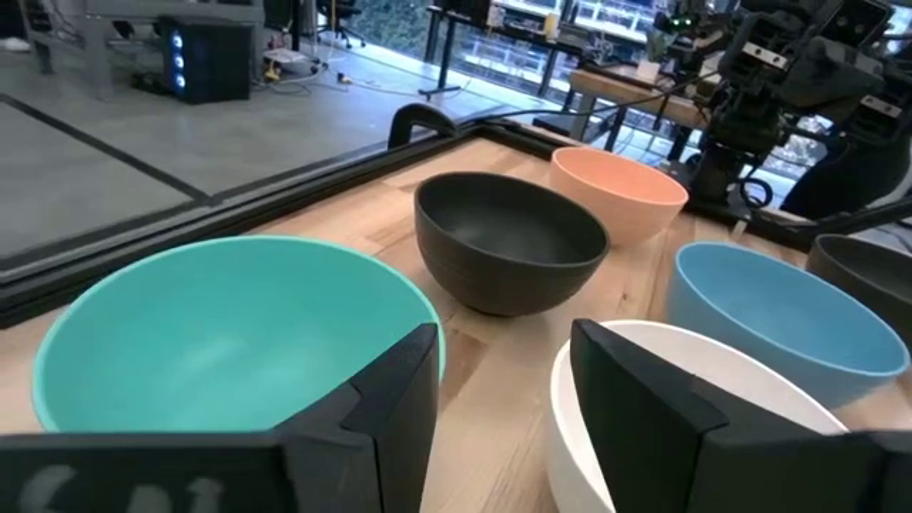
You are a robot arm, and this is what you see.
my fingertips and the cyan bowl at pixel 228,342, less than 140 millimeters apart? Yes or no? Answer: no
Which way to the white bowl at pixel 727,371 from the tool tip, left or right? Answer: right
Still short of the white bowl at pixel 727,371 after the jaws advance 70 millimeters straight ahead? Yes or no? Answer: yes
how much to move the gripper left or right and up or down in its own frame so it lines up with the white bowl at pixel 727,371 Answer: 137 millimeters right / 88 millimeters down
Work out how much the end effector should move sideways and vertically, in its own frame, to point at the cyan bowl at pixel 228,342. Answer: 131 millimeters left / 66 millimeters down
